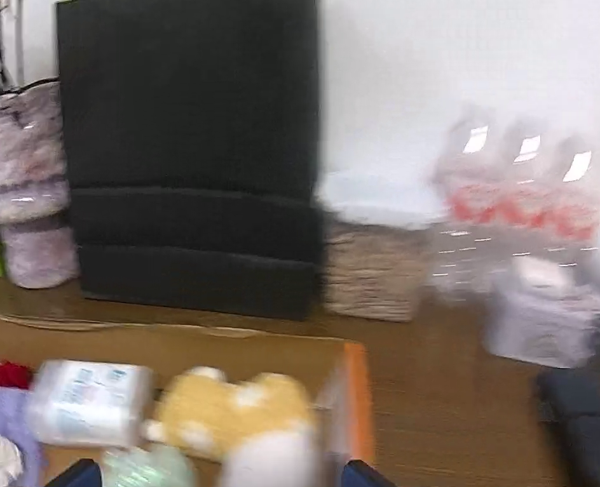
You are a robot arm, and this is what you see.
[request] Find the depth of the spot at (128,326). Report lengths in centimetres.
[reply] about 33.2 centimeters
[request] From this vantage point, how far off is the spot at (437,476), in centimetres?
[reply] about 30.1 centimeters
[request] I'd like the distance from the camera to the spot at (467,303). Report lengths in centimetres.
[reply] about 51.8 centimeters
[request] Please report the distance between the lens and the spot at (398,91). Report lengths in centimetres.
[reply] about 47.8 centimeters
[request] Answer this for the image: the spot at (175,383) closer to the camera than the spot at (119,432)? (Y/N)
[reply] N
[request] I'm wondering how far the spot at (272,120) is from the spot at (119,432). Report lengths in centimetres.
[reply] about 27.7 centimeters
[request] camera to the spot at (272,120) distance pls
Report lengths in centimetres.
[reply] about 39.8 centimeters
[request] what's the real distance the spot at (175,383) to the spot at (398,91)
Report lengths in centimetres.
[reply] about 36.4 centimeters
